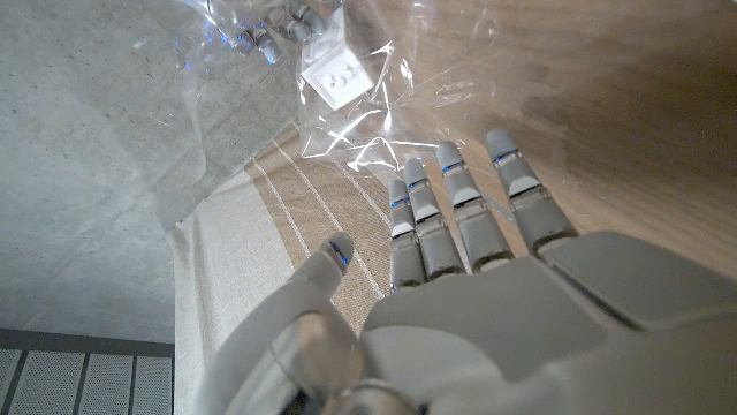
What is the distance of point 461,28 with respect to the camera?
0.145 meters

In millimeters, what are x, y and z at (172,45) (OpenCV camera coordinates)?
(-621, -502, 801)

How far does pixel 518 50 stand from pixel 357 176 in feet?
2.066

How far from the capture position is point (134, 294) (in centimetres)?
114.6

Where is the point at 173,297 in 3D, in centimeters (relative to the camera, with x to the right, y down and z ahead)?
(-95.7, 35.4, 124.4)

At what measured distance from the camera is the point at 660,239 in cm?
12.2

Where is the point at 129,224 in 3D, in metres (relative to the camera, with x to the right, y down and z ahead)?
(-0.945, 0.019, 1.004)

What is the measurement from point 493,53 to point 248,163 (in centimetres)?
108.9

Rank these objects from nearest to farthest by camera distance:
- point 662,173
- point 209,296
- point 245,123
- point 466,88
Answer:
point 662,173, point 466,88, point 209,296, point 245,123

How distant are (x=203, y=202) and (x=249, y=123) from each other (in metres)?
0.362

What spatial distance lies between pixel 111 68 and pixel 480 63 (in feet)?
3.628

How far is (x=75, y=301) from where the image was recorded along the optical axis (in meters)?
1.046

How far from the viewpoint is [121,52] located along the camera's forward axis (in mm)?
763

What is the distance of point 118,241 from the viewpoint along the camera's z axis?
101.4cm

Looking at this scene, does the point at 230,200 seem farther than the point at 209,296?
Yes

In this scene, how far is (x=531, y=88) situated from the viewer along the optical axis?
0.130 meters

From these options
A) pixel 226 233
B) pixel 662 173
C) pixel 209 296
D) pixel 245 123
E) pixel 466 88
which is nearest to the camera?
pixel 662 173

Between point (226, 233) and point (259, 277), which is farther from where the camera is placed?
point (226, 233)

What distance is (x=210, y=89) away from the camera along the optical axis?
35.74 inches

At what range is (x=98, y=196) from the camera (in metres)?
0.918

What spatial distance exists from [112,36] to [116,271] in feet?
2.702

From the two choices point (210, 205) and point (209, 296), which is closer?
point (209, 296)

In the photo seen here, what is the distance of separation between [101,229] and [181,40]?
0.720 metres
